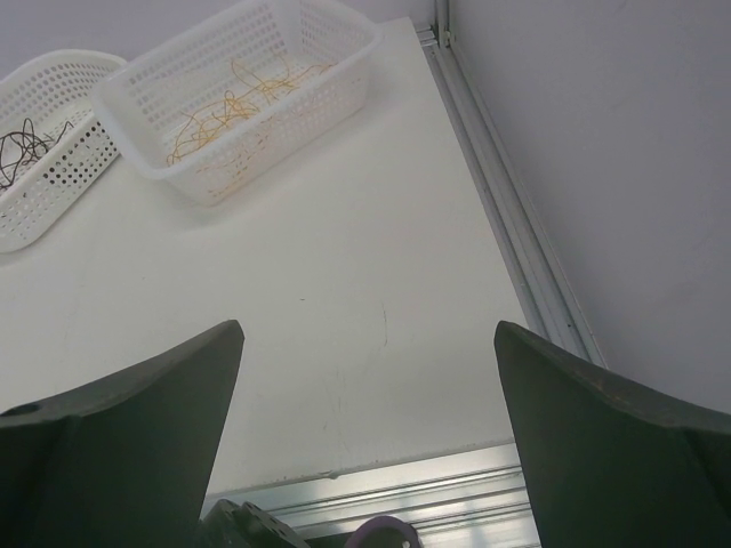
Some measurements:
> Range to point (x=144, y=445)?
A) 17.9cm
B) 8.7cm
B
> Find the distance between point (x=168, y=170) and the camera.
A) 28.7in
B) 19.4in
B
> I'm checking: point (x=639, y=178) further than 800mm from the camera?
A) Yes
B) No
B
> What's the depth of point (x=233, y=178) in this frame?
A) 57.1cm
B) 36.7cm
A
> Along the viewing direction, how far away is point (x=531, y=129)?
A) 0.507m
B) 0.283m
A
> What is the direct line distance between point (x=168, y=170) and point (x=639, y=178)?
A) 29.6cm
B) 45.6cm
B
